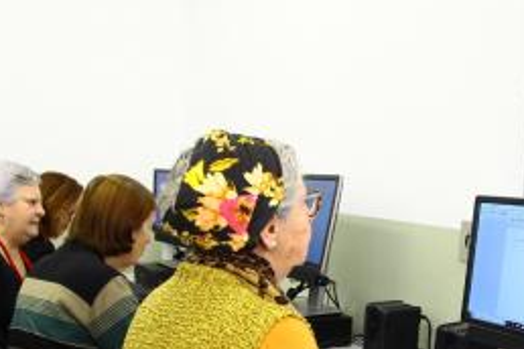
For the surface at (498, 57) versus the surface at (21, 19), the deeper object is the surface at (21, 19).
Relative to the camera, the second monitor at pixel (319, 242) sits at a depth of 2.71 m.
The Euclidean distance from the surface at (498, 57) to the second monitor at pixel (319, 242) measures 0.71 m.
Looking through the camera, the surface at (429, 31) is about 2.58 m away.
